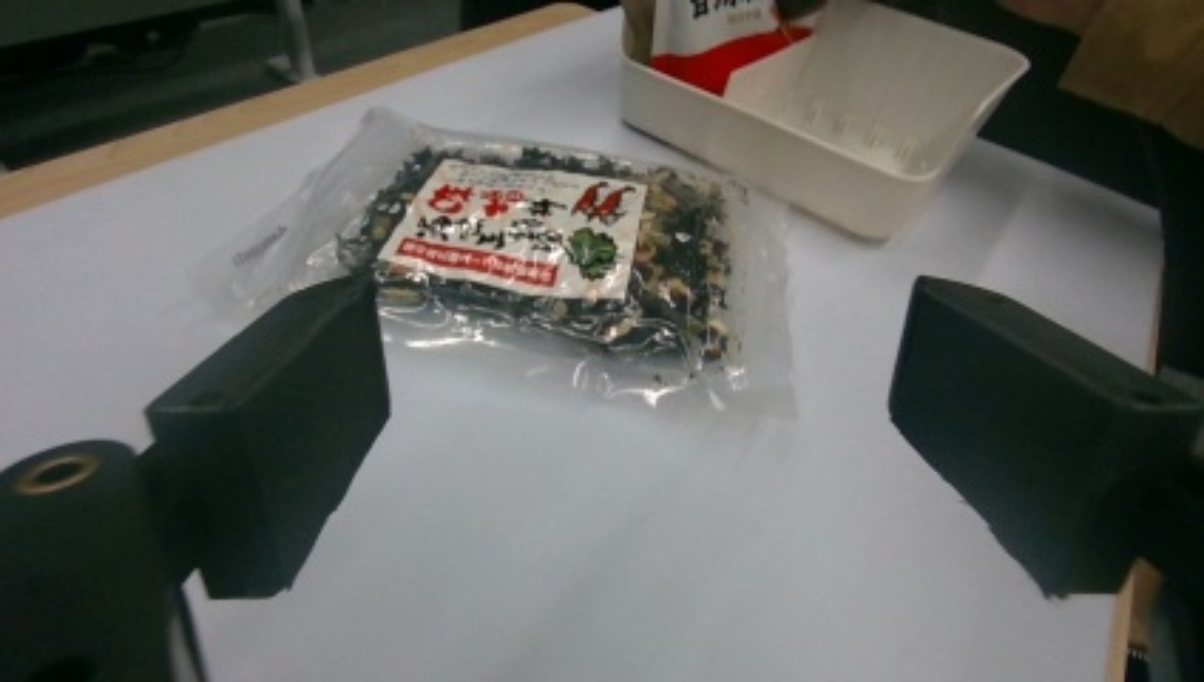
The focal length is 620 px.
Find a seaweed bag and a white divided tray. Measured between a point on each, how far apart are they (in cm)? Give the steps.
Seaweed bag: pixel (583, 260), depth ~ 30.2 cm
White divided tray: pixel (841, 123), depth ~ 47.0 cm
Offset in the image plane ~ 23.1 cm
Depth offset = 47.0 - 30.2 = 16.8 cm
Straight-line distance = sqrt(offset in the image plane**2 + depth offset**2) = sqrt(23.1**2 + 16.8**2) = 28.6 cm
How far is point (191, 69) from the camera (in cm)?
172.5
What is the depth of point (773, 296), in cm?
31.5
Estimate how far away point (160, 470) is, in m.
0.061
